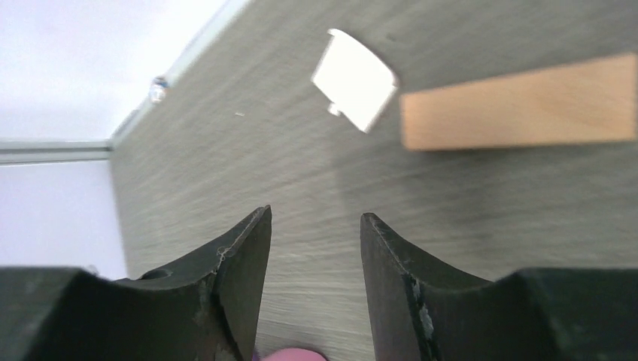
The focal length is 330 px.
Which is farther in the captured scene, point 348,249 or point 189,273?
point 348,249

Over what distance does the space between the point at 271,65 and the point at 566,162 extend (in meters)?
0.18

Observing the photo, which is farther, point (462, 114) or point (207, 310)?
point (462, 114)

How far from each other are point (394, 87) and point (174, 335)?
0.462 feet

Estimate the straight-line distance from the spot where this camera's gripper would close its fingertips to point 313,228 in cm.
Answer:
6.2

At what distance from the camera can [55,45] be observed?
0.30m

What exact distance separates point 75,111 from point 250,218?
45.3 cm

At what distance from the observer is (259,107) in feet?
0.78

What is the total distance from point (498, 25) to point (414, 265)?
0.10 meters

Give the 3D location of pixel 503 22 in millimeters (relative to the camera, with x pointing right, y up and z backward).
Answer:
(71, 62, -125)

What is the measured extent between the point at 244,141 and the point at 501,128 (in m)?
0.19

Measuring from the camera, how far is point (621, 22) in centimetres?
10.3

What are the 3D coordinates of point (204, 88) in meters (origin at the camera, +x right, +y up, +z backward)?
(-0.106, 0.084, -0.293)

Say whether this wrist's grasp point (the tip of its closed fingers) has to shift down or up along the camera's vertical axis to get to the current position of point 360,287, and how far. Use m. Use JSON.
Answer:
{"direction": "down", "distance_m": 0.045}

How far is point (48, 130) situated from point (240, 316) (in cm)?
56.9

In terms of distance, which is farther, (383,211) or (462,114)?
(383,211)

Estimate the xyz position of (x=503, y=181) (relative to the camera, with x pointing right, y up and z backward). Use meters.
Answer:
(0.074, 0.000, -0.131)

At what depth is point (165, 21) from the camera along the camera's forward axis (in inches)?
11.62

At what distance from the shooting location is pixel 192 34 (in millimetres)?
312

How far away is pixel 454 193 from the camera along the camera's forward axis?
0.475 feet

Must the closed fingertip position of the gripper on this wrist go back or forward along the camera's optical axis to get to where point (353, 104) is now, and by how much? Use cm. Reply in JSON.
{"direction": "forward", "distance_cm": 2.8}

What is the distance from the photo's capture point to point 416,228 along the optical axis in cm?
16.0

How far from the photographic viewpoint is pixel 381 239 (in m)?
0.10

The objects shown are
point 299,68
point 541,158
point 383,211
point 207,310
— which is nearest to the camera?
point 207,310

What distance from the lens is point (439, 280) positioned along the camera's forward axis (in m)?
0.07

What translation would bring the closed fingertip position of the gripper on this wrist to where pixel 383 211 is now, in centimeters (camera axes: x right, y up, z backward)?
(3.6, 0.1, -2.3)

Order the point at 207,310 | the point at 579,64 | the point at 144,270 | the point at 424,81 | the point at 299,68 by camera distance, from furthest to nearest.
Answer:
the point at 144,270
the point at 299,68
the point at 424,81
the point at 579,64
the point at 207,310
